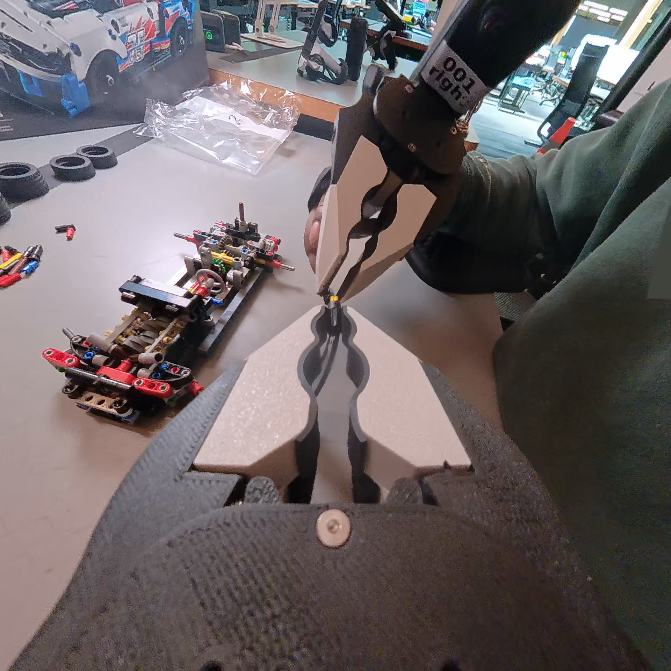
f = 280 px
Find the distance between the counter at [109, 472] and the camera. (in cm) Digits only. 17.4
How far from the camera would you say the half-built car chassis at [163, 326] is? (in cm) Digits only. 21.1
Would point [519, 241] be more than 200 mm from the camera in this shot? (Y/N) Y
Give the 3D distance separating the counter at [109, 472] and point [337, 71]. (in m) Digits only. 0.893
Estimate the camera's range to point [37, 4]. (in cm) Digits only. 35.2
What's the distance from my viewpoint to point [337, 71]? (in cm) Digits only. 68.0
